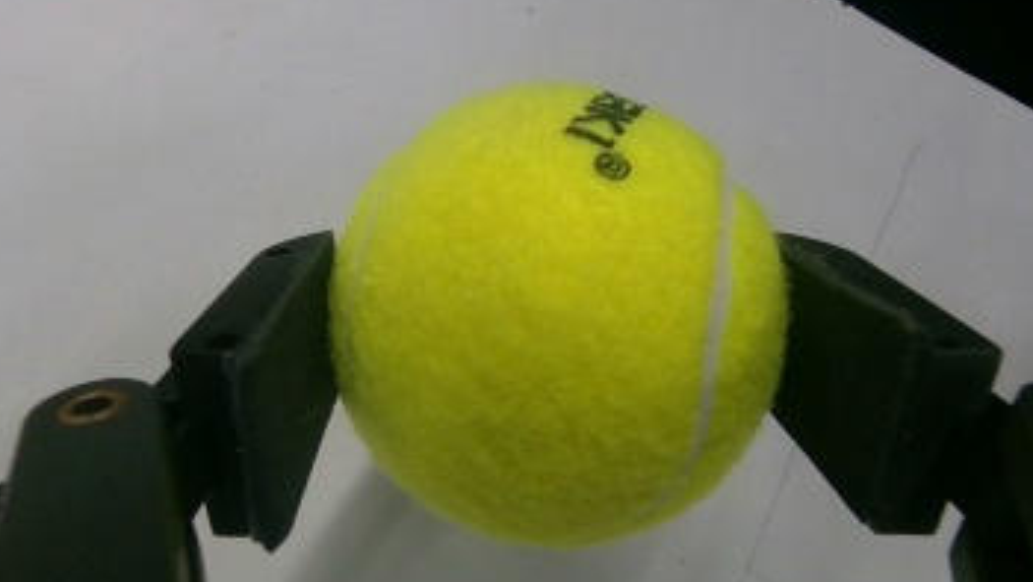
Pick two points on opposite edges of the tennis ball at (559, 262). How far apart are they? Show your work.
Actual span ~ 5.3 cm
Endpoints: (559, 87), (559, 545)
Span in the image = 545 - 87 = 458 px
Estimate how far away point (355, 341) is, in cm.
7.4
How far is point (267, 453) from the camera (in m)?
0.08
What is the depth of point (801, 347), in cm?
9.4
